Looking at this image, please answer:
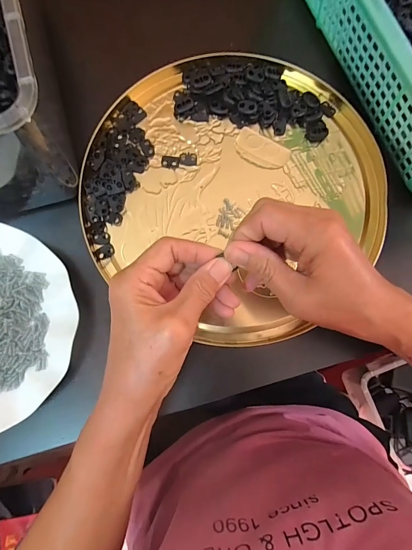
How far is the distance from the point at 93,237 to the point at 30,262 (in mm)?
61

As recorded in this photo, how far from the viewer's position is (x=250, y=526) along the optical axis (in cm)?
22.7

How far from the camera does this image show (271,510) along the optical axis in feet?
0.779

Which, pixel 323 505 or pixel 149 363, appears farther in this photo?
pixel 323 505

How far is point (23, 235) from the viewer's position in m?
0.288

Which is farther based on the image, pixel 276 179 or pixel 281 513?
pixel 276 179

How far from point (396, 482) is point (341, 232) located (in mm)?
202

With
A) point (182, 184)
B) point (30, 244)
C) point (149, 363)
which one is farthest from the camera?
point (182, 184)

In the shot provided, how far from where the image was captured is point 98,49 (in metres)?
0.364

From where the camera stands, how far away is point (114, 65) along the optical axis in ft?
1.231

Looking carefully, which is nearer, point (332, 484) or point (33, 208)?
point (332, 484)

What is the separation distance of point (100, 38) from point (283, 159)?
0.257 m

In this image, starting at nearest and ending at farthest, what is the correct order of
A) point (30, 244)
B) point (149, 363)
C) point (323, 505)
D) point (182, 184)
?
1. point (149, 363)
2. point (323, 505)
3. point (30, 244)
4. point (182, 184)

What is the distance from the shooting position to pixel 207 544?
215 millimetres

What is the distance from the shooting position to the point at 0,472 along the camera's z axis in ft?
2.959

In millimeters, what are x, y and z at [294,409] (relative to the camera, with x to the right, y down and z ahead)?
(113, 172, 402)

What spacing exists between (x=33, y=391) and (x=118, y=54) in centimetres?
38.1

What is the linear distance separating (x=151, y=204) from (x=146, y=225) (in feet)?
0.073

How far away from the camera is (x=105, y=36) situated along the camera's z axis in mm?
366

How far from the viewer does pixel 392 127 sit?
299 mm

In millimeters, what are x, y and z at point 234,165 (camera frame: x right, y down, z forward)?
(30, -113, 325)

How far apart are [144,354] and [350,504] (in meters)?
0.182

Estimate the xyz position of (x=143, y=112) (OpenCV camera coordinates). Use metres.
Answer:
(-0.067, -0.172, 0.334)
